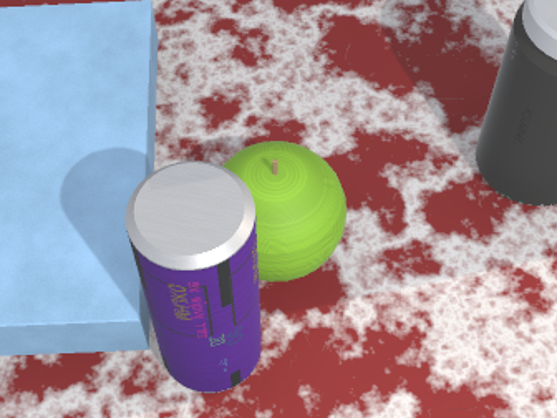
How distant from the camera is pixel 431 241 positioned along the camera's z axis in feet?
1.674

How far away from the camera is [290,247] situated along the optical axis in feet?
1.472

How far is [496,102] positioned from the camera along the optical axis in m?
0.487

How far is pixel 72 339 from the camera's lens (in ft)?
1.501

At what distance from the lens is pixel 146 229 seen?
0.356 m

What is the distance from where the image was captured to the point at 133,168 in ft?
1.626

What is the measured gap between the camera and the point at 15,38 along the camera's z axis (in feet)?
1.808

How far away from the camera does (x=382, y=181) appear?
0.534 m

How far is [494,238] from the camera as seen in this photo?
0.511 m
